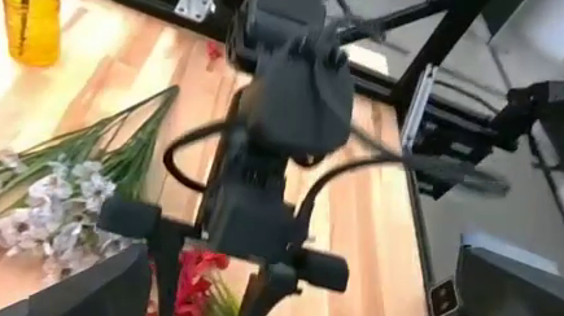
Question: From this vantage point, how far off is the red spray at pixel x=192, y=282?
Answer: Roughly 0.406 m.

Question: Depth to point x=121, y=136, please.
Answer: The camera is 0.527 m from point x=121, y=136.

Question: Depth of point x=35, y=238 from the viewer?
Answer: The depth is 0.373 m.

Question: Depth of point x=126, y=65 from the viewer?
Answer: Approximately 0.626 m.

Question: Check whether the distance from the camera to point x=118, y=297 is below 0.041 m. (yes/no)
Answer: no

